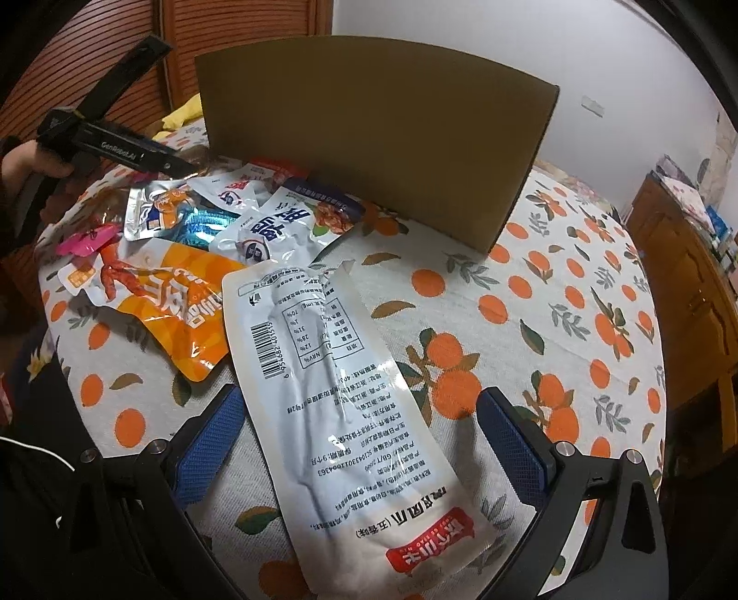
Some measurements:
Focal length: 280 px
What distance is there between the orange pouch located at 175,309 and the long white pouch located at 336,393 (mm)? ~92 mm
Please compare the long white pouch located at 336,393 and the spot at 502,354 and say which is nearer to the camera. the long white pouch located at 336,393
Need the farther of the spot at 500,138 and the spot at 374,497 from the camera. the spot at 500,138
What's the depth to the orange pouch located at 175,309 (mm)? ~121 mm
